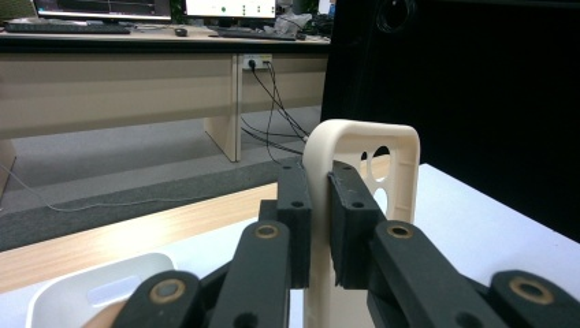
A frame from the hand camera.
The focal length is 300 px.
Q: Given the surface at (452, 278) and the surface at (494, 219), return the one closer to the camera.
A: the surface at (452, 278)
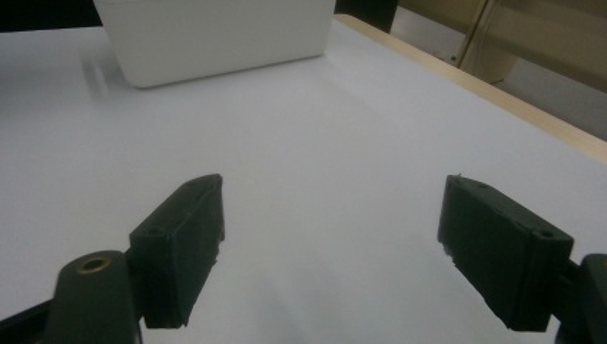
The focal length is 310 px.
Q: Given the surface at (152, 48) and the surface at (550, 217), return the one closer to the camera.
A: the surface at (550, 217)
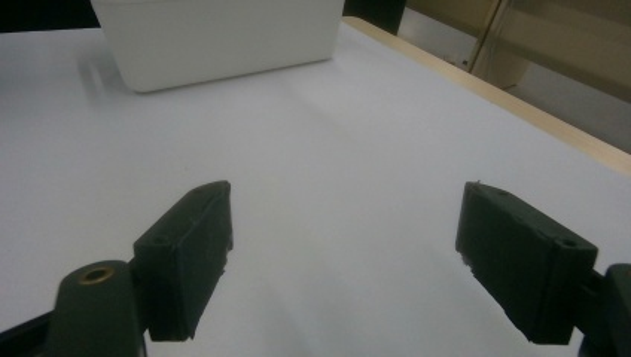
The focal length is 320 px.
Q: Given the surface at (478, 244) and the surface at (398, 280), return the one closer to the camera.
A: the surface at (478, 244)
